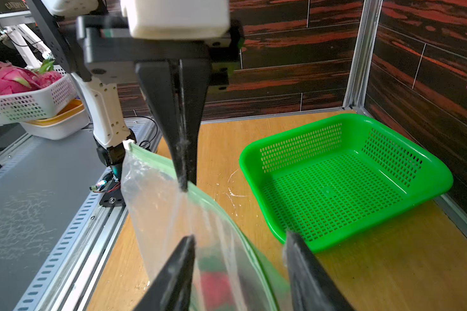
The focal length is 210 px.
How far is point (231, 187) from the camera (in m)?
0.555
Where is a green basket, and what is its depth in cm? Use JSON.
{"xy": [337, 174], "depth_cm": 54.4}
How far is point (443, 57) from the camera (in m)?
0.454
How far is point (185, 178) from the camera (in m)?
0.147
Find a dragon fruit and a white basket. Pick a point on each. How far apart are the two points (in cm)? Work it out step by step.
Dragon fruit: pixel (10, 79), depth ≈ 68.7 cm
White basket: pixel (37, 104), depth ≈ 71.6 cm
Gap across the image ≈ 9.6 cm
Depth gap = 71.6 - 68.7 = 2.9 cm
Total distance = √(gap across the image² + depth gap²) = √(9.6² + 2.9²) = 10.0 cm
